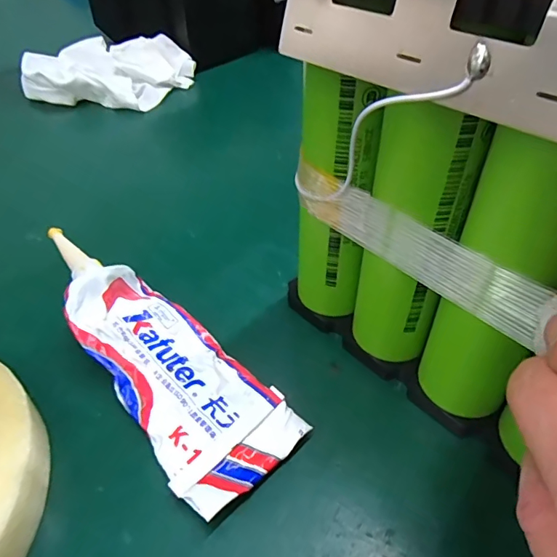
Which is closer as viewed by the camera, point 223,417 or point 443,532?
point 443,532

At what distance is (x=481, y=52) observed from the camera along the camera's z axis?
0.101 meters

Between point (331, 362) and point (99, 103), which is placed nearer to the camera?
point (331, 362)

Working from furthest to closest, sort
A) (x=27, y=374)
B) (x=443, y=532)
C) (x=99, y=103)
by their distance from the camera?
(x=99, y=103)
(x=27, y=374)
(x=443, y=532)

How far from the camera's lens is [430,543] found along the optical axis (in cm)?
14.9

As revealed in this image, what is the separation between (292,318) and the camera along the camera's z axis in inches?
8.66

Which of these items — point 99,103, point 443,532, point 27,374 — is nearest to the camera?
point 443,532

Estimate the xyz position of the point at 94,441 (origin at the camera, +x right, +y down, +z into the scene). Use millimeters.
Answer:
(-69, 61, 176)

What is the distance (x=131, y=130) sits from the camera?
1.270 ft

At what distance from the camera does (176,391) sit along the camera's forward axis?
0.599 ft

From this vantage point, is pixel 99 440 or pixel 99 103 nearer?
pixel 99 440

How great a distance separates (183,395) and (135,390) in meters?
0.020

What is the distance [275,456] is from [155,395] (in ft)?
0.173

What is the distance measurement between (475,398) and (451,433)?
0.053 ft

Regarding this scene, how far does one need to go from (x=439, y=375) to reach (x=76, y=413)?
0.472ft

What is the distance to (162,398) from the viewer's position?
0.182m

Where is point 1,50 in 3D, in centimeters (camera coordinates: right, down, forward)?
(-38.4, -31.6, 64.7)

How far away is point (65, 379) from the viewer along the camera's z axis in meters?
0.196

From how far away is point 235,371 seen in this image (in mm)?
191

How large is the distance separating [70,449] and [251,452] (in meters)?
0.068

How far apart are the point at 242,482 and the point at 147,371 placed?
0.198ft

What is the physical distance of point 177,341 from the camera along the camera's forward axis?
198mm

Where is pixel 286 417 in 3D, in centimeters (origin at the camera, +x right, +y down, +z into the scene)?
(0.3, 5.1, 17.3)
